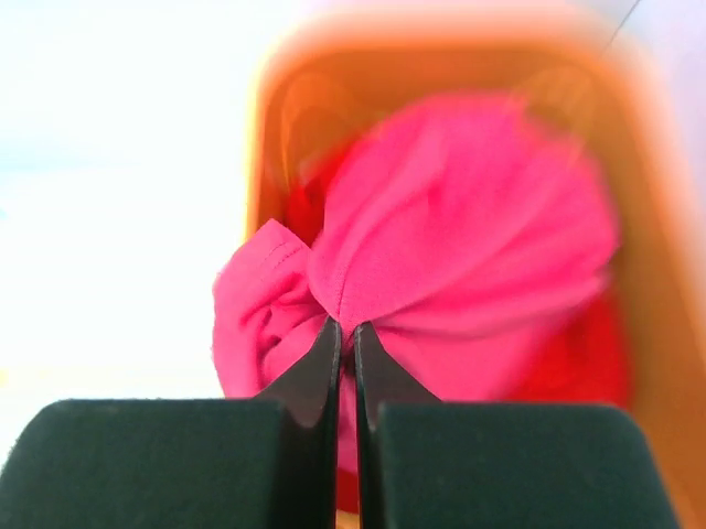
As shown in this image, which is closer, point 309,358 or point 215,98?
point 309,358

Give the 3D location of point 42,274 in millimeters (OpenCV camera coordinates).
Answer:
(-310, 5, 428)

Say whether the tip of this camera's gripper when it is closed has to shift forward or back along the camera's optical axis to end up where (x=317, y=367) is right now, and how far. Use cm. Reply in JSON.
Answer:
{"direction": "back", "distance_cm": 5.2}

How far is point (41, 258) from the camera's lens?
0.433 meters

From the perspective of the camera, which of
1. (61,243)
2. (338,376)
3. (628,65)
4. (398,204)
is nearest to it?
(338,376)

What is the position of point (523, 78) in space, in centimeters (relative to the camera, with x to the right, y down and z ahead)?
(13.9, -15.6, 35.2)

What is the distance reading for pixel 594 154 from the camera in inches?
13.57

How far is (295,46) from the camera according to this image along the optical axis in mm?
306

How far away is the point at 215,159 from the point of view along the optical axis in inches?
18.17

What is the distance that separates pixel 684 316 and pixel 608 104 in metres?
0.167

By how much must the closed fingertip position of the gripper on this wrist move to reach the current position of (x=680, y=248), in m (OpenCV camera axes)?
(0.205, -0.032, 0.117)

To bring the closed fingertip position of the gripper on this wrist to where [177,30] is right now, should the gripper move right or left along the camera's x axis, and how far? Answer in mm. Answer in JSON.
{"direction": "left", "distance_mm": 128}

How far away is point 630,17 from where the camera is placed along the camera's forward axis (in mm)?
321

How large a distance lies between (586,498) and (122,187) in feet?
1.689

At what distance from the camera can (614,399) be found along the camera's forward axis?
283 millimetres

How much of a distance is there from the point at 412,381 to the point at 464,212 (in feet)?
0.438

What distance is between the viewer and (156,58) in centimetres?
33.8

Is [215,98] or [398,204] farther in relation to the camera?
[215,98]

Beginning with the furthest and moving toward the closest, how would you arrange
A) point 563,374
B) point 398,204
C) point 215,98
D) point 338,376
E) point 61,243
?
point 61,243 > point 215,98 > point 563,374 > point 398,204 > point 338,376

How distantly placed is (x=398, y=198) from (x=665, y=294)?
20.7cm

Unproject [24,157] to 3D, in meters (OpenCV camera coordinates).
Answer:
(-0.341, -0.117, 0.444)

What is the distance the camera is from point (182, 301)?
1.377ft

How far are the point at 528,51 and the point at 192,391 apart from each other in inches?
15.78

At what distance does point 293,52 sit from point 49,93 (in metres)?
0.226

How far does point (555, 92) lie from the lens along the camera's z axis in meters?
0.352

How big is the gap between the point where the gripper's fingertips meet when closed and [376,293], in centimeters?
1.5

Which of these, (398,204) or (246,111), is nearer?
(398,204)
